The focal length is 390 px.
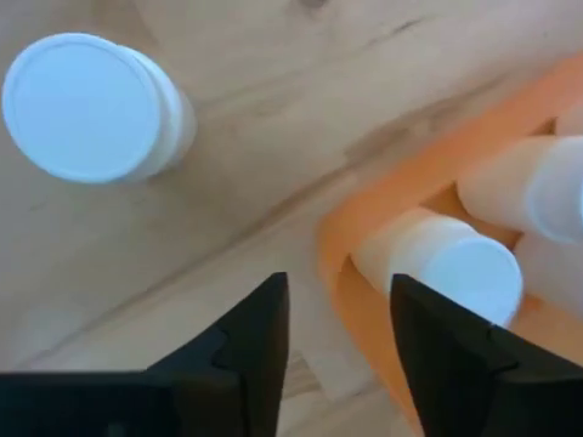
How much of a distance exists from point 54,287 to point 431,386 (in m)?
0.160

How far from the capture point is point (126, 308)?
0.177 metres

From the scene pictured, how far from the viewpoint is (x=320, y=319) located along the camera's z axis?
0.191 metres

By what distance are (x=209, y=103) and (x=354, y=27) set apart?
0.070m

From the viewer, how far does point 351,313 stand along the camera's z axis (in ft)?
0.609

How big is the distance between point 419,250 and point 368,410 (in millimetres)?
124

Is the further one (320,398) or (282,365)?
(320,398)

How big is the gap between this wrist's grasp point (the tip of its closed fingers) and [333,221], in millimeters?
74

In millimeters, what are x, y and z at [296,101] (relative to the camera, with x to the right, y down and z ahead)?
(3, -51, 170)

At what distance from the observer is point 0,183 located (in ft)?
0.526

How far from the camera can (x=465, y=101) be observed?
18.1 centimetres

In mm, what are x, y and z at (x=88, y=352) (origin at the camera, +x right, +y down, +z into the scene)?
(-91, 60, 178)

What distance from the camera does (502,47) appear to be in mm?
178

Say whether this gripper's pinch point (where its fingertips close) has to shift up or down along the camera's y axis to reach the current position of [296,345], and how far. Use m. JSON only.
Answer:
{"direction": "down", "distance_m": 0.042}

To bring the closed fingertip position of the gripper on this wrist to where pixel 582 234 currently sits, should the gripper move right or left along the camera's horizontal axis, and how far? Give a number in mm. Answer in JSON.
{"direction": "right", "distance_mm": 82}

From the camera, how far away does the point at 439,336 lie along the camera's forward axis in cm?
7.4

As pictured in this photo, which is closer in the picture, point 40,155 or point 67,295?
point 40,155

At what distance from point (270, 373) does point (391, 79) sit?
14.3 centimetres

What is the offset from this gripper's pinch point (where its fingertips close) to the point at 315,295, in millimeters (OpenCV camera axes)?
(-3, 17, 80)

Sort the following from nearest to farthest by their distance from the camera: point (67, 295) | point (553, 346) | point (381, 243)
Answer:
point (381, 243) → point (67, 295) → point (553, 346)

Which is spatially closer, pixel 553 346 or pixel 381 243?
pixel 381 243

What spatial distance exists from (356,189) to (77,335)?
0.463ft

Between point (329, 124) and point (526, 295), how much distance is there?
141 mm

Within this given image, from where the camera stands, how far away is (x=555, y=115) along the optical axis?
0.188 metres

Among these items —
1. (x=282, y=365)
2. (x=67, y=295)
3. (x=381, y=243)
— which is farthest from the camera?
(x=67, y=295)

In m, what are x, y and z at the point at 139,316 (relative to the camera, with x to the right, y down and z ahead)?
(-0.068, 0.044, 0.178)

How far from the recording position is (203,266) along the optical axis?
178 mm
